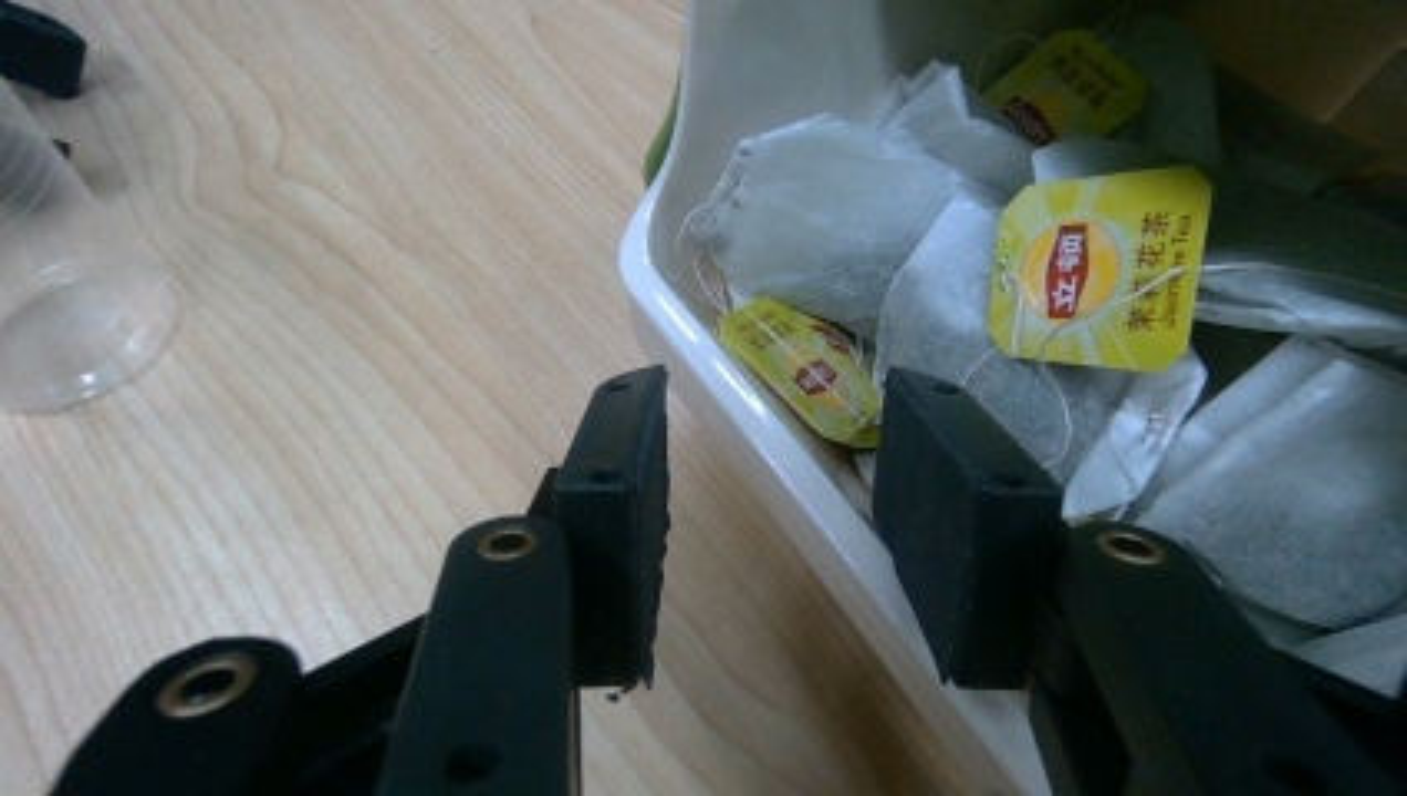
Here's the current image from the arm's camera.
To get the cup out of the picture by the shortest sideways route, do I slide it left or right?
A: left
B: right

A

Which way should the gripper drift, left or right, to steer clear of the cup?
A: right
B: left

A

